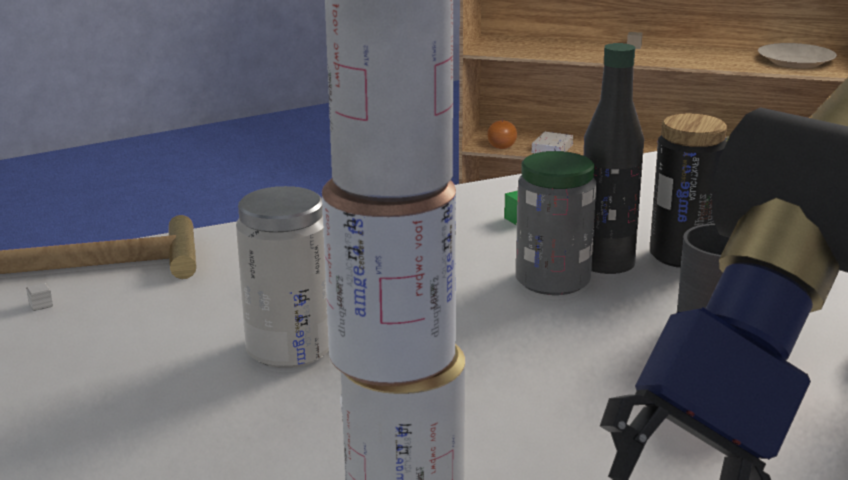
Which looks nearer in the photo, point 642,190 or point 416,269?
point 416,269

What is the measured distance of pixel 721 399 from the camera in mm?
690

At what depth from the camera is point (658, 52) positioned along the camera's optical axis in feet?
9.151

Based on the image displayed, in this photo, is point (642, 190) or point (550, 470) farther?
point (642, 190)

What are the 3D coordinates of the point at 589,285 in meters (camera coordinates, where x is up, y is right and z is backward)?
(-0.046, 0.167, -1.181)

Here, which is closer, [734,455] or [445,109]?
[445,109]

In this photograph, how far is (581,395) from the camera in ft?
3.246

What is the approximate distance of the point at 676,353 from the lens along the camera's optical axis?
689 mm

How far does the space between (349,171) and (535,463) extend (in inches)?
14.69

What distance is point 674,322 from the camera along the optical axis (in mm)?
718

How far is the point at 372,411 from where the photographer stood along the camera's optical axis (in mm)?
670

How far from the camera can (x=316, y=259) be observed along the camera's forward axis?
1001 millimetres

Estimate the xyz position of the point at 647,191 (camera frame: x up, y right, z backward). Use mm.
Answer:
(59, 271, -1416)

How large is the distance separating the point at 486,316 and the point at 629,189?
19.8 centimetres

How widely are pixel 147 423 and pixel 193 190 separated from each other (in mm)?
2441

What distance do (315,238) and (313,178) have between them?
2444 millimetres

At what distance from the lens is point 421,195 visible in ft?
2.029
